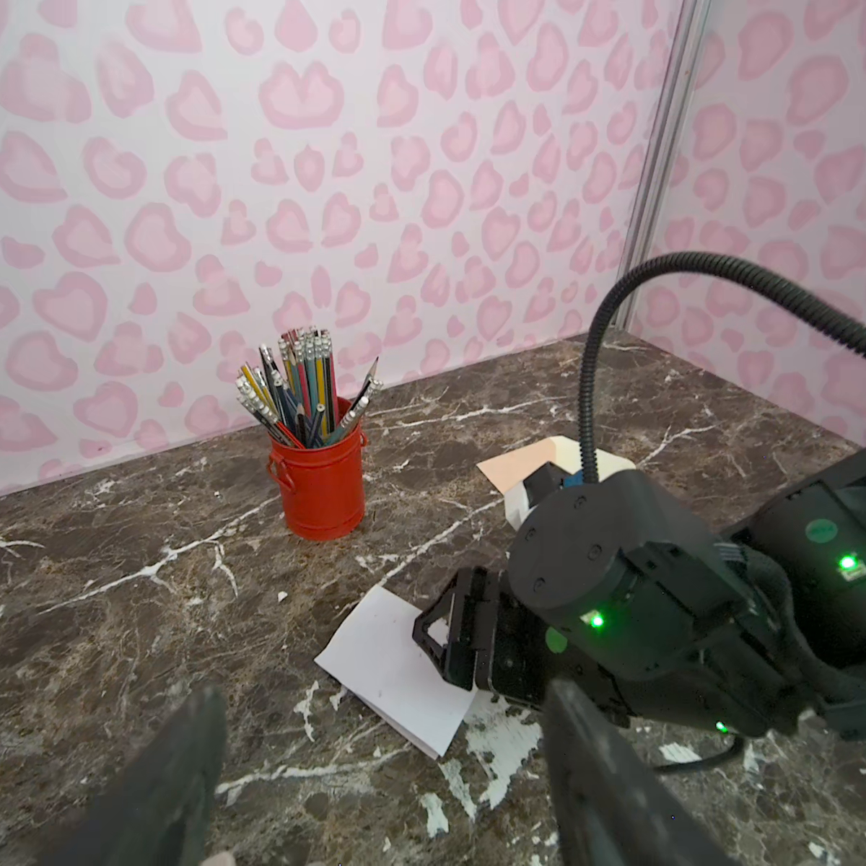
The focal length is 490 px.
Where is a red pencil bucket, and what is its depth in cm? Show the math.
Pixel: (316, 476)
Edge pixels: (281, 495), (362, 476)
Size in the image = √((362 − 281)² + (495 − 476)²) = 83 px
Real size ≈ 8.4 cm
Distance from the camera = focal length × real size ÷ size in the image = 490 × 8.4 ÷ 83 = 49.6 cm
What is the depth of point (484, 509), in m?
0.55
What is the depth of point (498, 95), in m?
0.67
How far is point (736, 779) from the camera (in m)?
0.34
